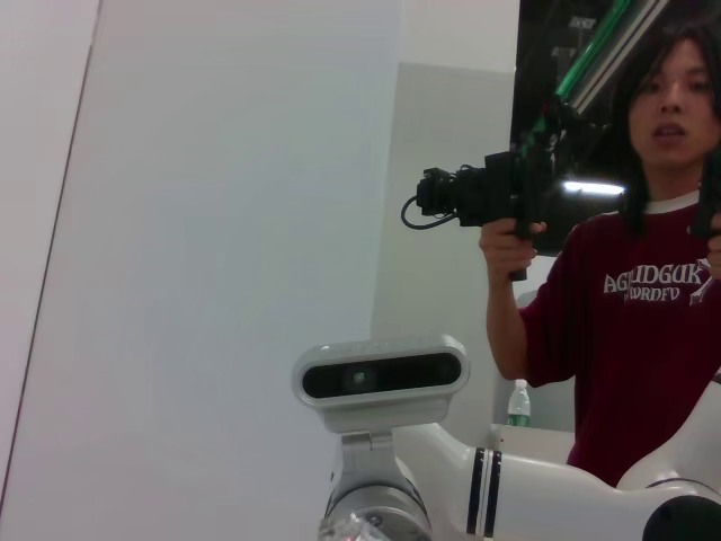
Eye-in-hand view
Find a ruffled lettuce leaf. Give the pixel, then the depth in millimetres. I don't see the ruffled lettuce leaf anywhere in the frame.
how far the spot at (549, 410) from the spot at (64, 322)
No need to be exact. about 1662 millimetres
